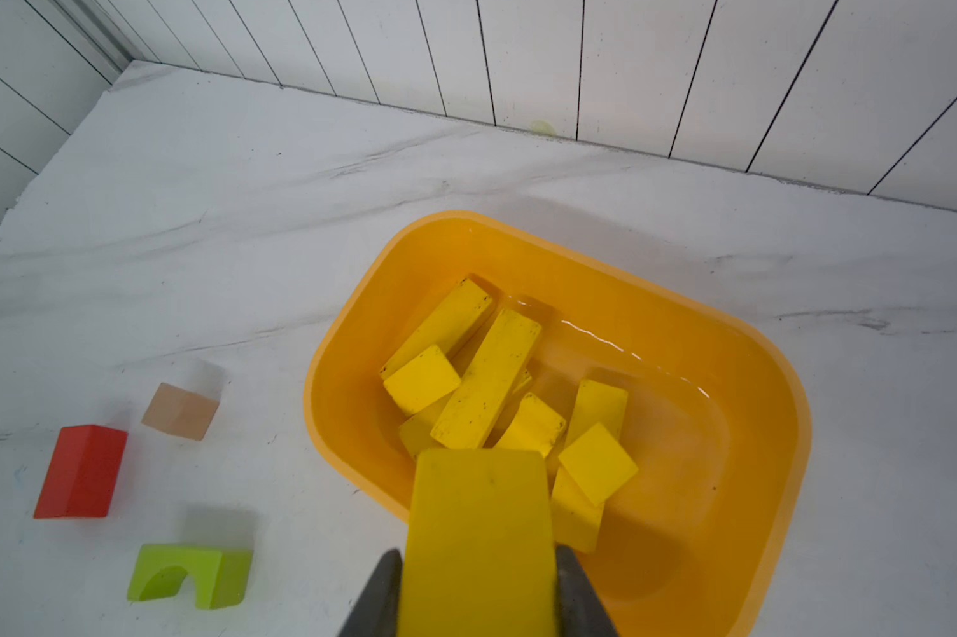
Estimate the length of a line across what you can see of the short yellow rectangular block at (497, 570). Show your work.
Real span: about 2.9 cm
Endpoints: (402, 573), (555, 569)
Apparent span = sqrt((555 - 402)^2 + (573 - 569)^2) = 153 px
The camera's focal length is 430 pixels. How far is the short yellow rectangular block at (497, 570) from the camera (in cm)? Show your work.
Distance = focal length * real span / apparent span = 430 * 2.9 / 153 = 8.2 cm
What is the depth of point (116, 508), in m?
0.315
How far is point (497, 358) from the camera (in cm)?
26.9
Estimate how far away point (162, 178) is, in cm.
44.1
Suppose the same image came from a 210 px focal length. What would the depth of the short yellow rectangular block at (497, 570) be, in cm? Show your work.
Distance = focal length * real span / apparent span = 210 * 2.9 / 153 = 4.0 cm
